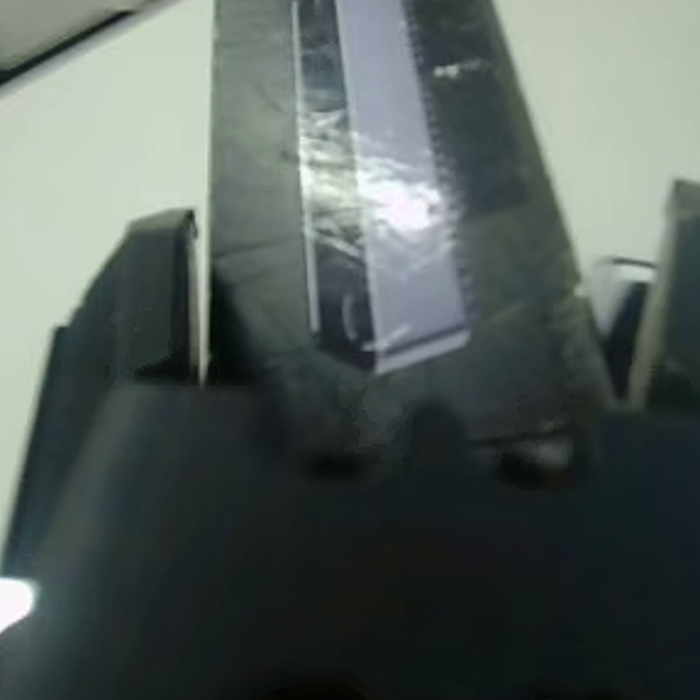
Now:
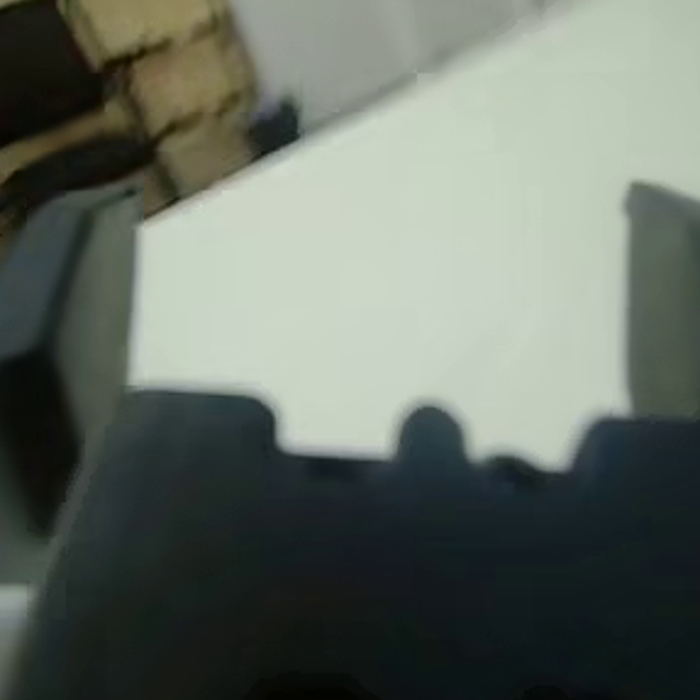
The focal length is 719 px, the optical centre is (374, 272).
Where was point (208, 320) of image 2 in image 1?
out of view
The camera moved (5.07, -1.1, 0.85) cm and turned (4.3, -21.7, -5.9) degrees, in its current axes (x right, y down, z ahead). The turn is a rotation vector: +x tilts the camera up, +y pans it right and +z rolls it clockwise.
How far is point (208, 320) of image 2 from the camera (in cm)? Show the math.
In image 1: out of view, so can't triangulate
Depth ≈ 44.7 cm
